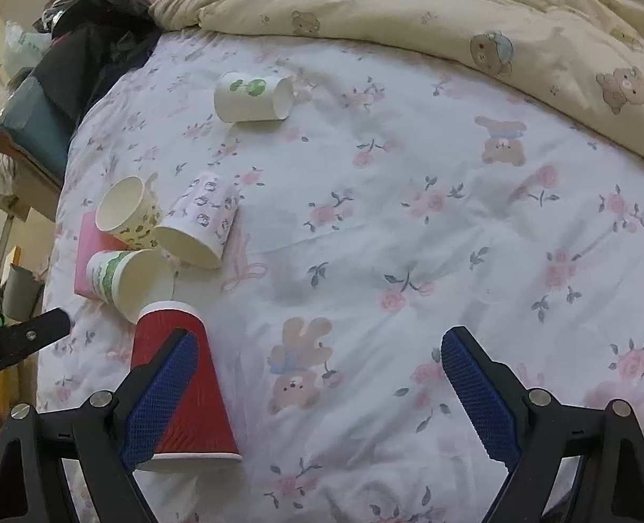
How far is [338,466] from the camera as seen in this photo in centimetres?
18.9

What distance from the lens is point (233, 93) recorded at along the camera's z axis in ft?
1.116

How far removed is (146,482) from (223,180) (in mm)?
295

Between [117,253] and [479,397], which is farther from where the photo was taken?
[117,253]

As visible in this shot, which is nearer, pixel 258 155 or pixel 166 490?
pixel 166 490

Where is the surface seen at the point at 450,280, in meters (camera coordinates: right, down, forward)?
(0.095, 0.015, 0.228)

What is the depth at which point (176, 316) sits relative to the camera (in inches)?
9.24

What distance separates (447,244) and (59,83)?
0.841 meters

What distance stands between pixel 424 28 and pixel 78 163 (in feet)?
1.984

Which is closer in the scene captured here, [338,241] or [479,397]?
[479,397]

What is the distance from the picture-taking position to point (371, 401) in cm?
20.4

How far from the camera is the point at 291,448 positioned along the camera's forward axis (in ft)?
0.663

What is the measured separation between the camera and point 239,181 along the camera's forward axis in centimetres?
34.0

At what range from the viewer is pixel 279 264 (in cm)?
28.1

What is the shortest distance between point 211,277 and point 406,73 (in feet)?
1.008

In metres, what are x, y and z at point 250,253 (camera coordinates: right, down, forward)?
(-0.065, -0.007, 0.294)

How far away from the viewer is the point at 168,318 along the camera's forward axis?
23.1 centimetres

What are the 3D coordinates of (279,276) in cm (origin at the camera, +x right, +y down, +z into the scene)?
(-3.6, 1.3, 27.6)

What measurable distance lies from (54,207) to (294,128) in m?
0.929

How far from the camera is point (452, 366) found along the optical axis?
106 millimetres

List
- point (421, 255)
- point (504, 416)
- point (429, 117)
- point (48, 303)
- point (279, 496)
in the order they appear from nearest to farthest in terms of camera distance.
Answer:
1. point (504, 416)
2. point (279, 496)
3. point (421, 255)
4. point (429, 117)
5. point (48, 303)

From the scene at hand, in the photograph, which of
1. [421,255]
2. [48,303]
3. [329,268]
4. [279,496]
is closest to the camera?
[279,496]

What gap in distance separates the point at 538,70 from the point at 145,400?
378 mm
